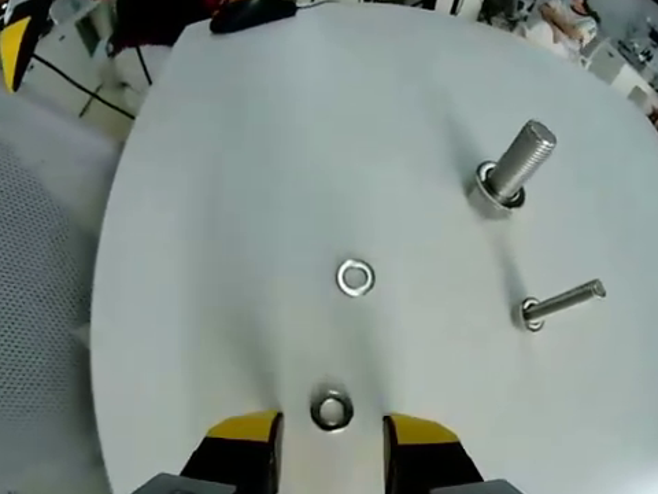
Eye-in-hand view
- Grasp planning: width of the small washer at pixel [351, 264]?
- I'd say 0.7 in.
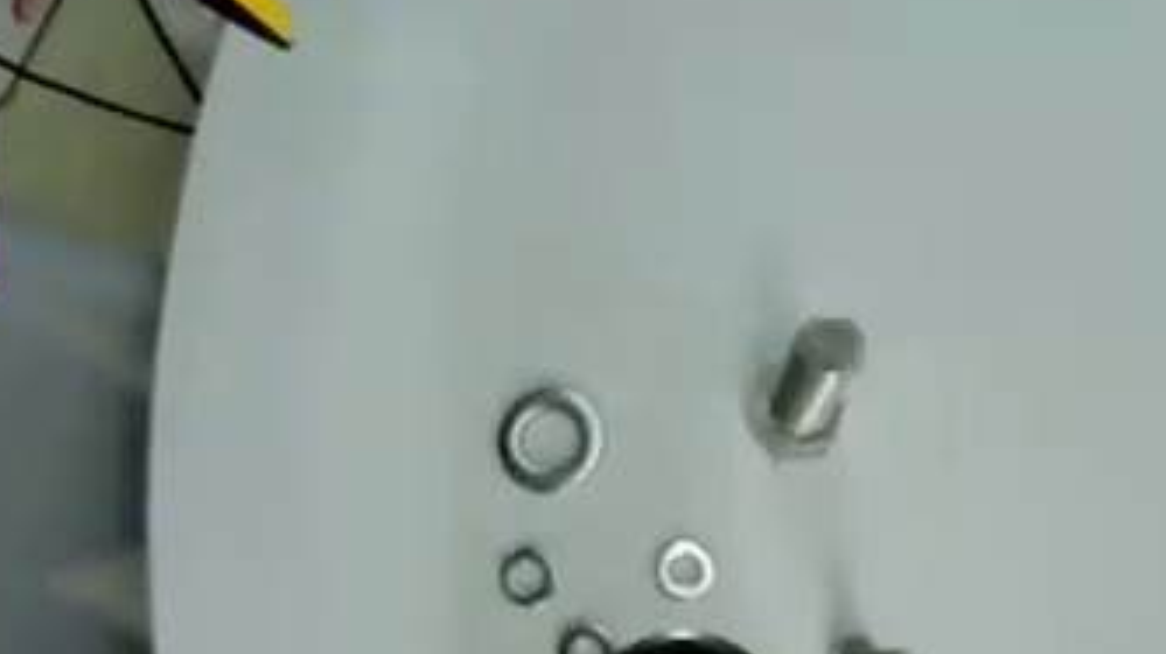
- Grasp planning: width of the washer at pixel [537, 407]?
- I'd say 1.4 in.
